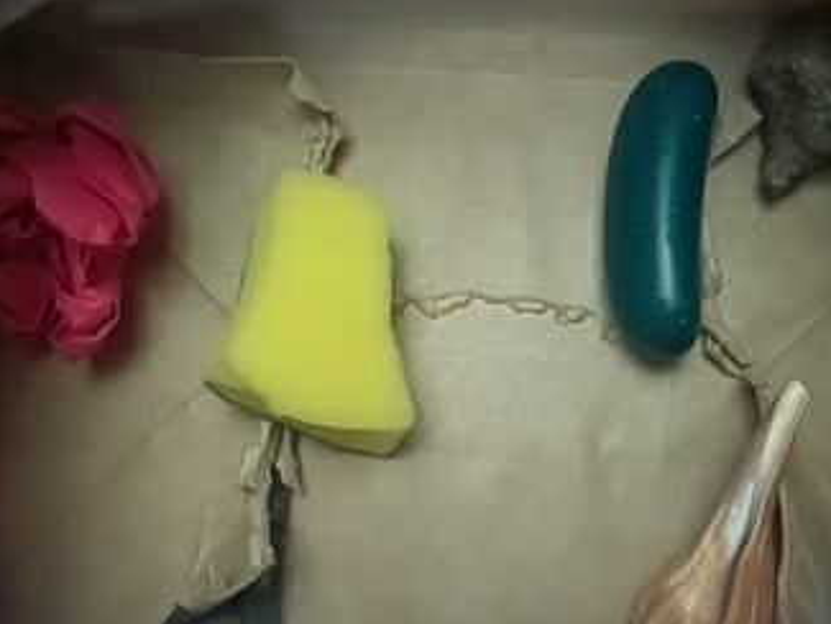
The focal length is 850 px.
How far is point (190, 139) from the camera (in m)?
0.218
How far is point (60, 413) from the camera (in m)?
0.220
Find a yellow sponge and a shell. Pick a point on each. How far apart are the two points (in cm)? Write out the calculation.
Yellow sponge: pixel (313, 356), depth ≈ 18.4 cm
Shell: pixel (704, 615), depth ≈ 19.7 cm
Offset across the image ≈ 10.7 cm
Depth offset = 19.7 - 18.4 = 1.3 cm
Straight-line distance = √(offset across the image² + depth offset²) = √(10.7² + 1.3²) = 10.8 cm
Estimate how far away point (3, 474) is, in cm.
21.9
